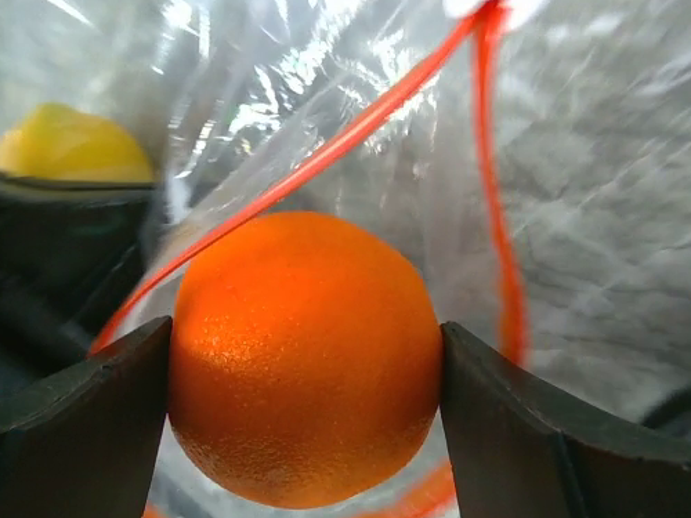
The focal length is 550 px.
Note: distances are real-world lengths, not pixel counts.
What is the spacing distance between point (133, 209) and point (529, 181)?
13.5 centimetres

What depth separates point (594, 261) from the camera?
0.162m

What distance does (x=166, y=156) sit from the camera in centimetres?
24.6

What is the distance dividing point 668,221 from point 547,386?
79 mm

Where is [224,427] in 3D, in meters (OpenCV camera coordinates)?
(-0.027, 0.038, 0.120)

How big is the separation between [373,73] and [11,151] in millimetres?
142

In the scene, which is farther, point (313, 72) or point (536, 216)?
point (313, 72)

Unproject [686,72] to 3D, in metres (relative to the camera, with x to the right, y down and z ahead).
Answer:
(0.084, -0.046, 0.137)

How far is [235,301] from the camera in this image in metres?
0.122

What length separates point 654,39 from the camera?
13.8cm

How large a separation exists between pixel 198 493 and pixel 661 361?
0.886 feet

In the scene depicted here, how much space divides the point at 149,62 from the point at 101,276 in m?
0.102

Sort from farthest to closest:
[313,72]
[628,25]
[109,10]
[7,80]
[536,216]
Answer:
[7,80]
[109,10]
[313,72]
[536,216]
[628,25]

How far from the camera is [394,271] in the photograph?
0.134 m

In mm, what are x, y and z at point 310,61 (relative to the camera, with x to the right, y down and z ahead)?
(-13, -70, 192)

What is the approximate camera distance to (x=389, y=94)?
0.590 ft

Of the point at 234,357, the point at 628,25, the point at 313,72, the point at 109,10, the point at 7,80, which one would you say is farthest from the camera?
the point at 7,80

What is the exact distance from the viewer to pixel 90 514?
94mm

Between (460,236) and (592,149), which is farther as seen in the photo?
(460,236)

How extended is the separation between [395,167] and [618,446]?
0.133m

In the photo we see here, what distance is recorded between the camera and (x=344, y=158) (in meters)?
0.196

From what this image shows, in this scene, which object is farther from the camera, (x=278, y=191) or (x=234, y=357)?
(x=278, y=191)

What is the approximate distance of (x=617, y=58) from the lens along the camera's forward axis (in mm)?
144
